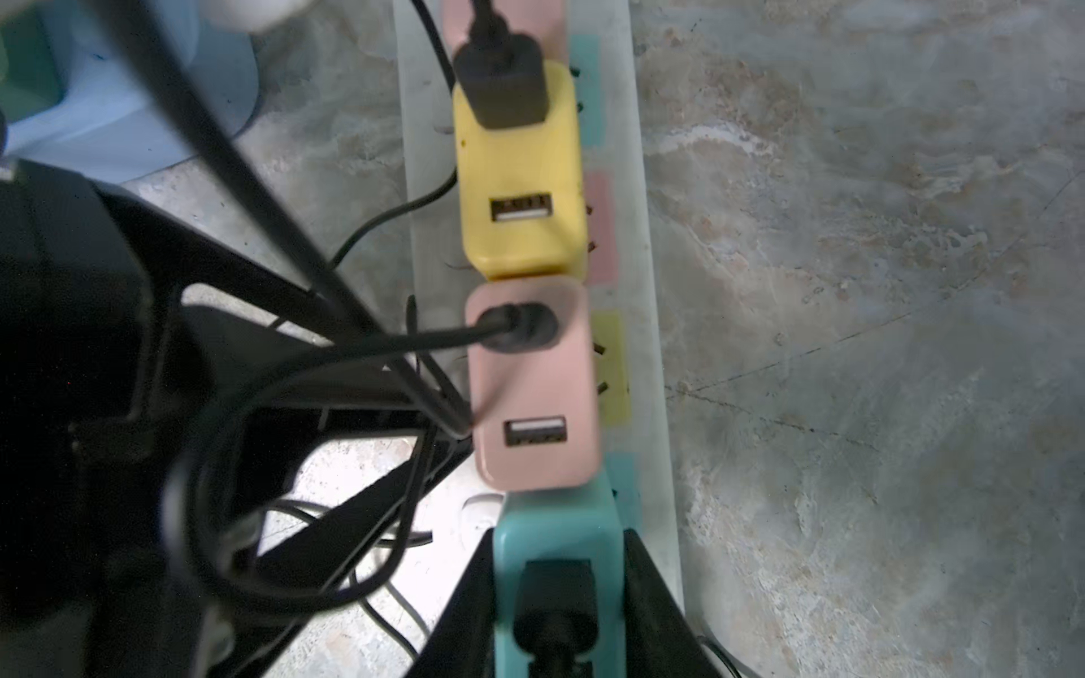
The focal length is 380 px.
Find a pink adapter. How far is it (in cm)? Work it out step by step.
Location: (533, 389)
Edge pixels: (470, 388), (594, 378)
Span in pixels = √((594 - 470)² + (388 - 378)²) = 124 px
True span ≈ 2.5 cm
Depth = focal length · true span / span in pixels = 380 · 2.5 / 124 = 7.7 cm
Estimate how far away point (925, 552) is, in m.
0.15
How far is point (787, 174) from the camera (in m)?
0.16
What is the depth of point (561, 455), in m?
0.08
